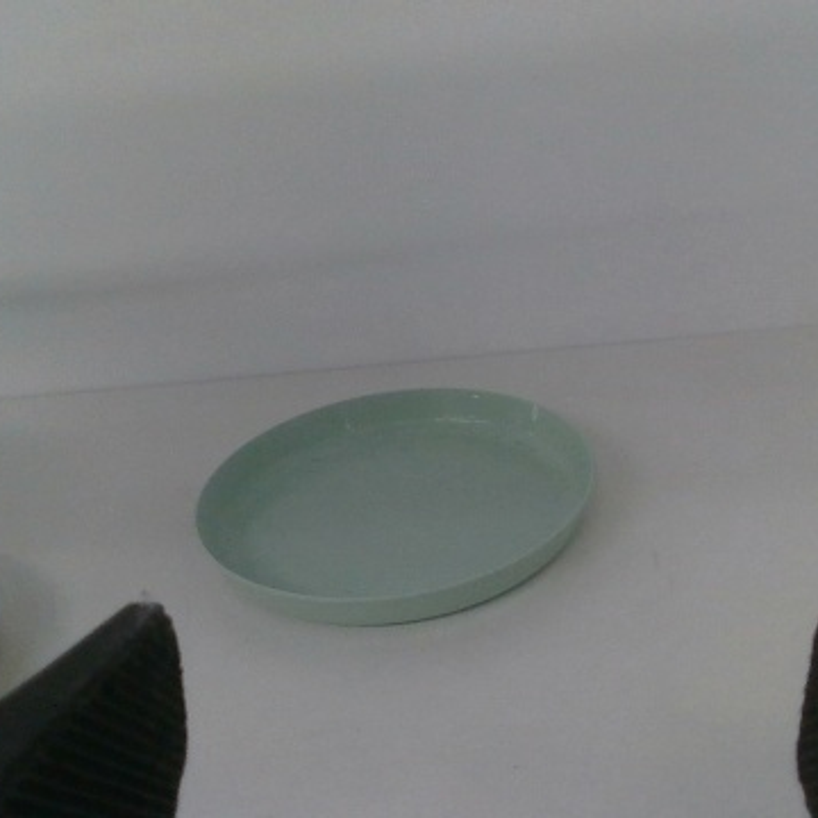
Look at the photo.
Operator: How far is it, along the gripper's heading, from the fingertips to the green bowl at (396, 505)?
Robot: ~33.9 centimeters
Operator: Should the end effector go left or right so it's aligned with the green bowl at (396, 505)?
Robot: Left
